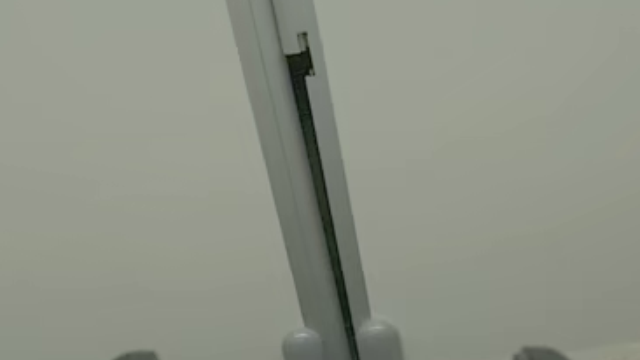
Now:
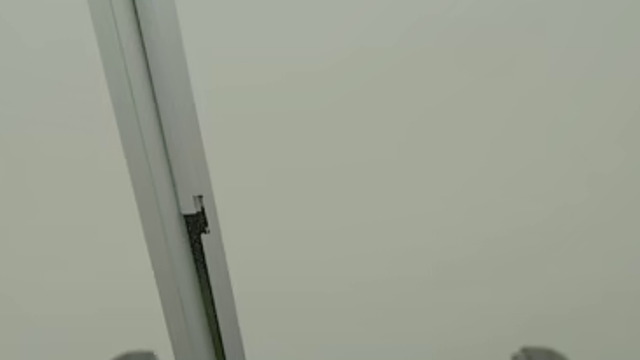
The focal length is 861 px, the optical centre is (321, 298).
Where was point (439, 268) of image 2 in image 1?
[566, 112]
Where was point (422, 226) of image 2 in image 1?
[549, 64]
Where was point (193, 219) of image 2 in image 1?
[296, 60]
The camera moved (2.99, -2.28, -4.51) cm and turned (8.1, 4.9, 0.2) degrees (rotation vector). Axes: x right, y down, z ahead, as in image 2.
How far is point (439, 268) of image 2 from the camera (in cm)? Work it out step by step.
Same point in image 1: (566, 112)
Lens distortion: small
Corrected for the turn = (566, 112) rotated by (-8.1, -4.9, -0.2) degrees = (484, 238)
Shift in x = 484 - 439 = 45 px
Pixels from centre = 484 - 321 = 163 px
Depth = (focal length * move right - pixels from centre * move ahead) / shift = (861 * 2.99 - 163 * (-4.51)) / 45 = (2574.39 - (-735.13)) / 45 = 3309.52 / 45 = 73.5 cm
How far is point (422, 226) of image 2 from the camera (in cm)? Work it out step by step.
Same point in image 1: (549, 64)
Lens distortion: small
Corrected for the turn = (549, 64) rotated by (-8.1, -4.9, -0.2) degrees = (466, 193)
Shift in x = 466 - 422 = 44 px
Pixels from centre = 466 - 321 = 145 px
Depth = (focal length * move right - pixels from centre * move ahead) / shift = (861 * 2.99 - 145 * (-4.51)) / 44 = (2574.39 - (-653.95)) / 44 = 3228.34 / 44 = 73.4 cm
